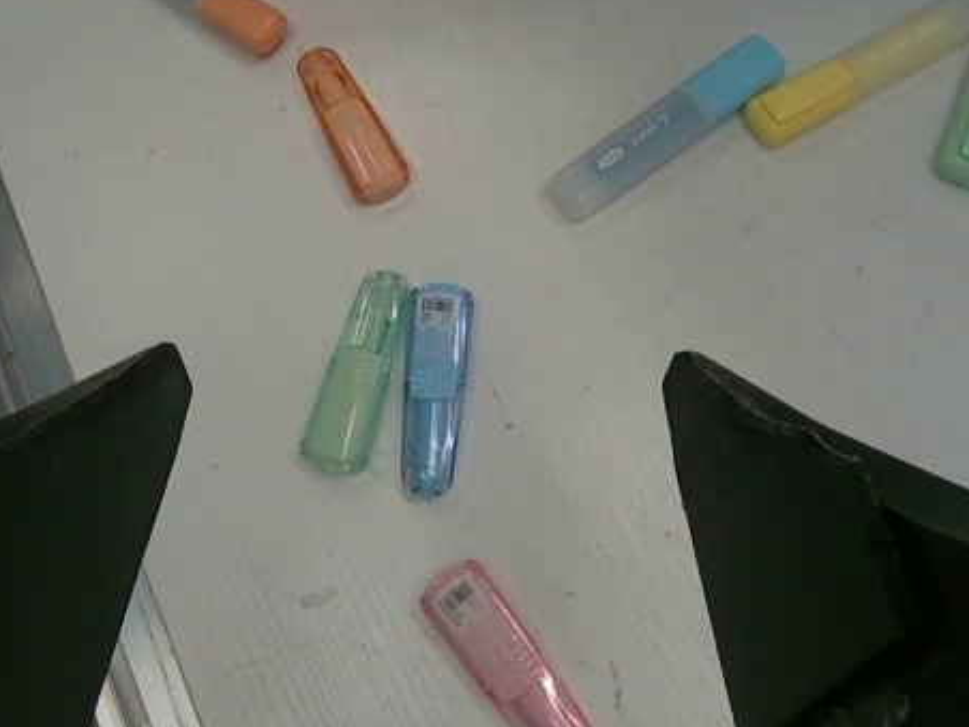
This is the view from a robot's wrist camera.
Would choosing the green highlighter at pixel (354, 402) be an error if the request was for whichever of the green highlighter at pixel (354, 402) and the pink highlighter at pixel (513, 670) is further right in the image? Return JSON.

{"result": "yes"}

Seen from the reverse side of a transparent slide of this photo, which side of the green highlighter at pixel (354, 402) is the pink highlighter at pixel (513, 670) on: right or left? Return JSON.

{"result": "left"}

